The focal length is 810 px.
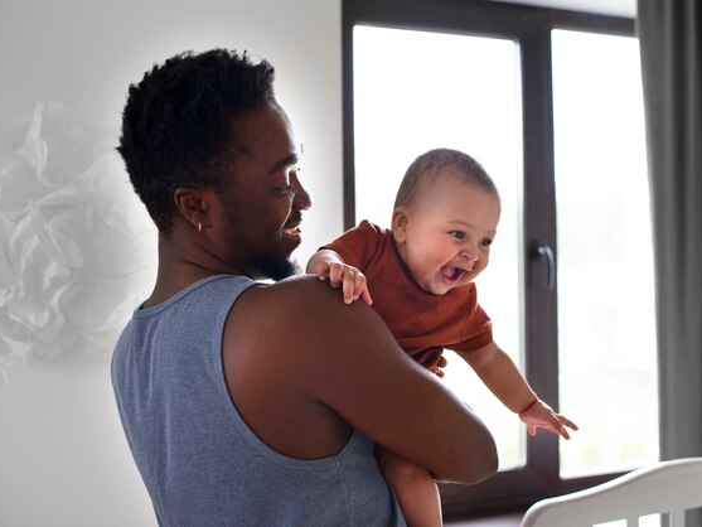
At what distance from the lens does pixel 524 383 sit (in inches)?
60.0

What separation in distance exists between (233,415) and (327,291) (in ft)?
0.58

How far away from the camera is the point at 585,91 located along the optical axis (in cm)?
285

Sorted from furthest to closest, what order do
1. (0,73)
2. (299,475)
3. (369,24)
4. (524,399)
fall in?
1. (369,24)
2. (0,73)
3. (524,399)
4. (299,475)

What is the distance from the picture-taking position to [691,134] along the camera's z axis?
2543mm

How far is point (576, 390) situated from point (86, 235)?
177cm

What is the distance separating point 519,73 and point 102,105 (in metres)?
1.37

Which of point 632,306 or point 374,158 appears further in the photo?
point 632,306

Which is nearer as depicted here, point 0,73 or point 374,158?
point 0,73

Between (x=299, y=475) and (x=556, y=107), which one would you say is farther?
(x=556, y=107)

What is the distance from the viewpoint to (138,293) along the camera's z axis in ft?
6.79

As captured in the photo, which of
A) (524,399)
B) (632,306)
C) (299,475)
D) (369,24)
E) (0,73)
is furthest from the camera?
(632,306)

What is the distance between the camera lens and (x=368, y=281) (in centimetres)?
136

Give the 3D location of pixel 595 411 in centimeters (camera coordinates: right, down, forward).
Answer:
(88, 53, 292)

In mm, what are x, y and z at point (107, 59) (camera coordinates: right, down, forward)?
(-610, -510, 2045)

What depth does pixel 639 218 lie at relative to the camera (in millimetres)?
2989

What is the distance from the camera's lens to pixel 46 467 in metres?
2.02

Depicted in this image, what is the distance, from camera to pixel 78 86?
2.01m

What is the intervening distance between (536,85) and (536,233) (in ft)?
1.63

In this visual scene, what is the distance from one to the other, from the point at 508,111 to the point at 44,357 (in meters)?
1.65

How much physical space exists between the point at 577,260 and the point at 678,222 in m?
0.40

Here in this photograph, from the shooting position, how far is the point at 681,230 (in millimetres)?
2561

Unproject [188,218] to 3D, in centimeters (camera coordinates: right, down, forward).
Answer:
(-21, -6, 106)
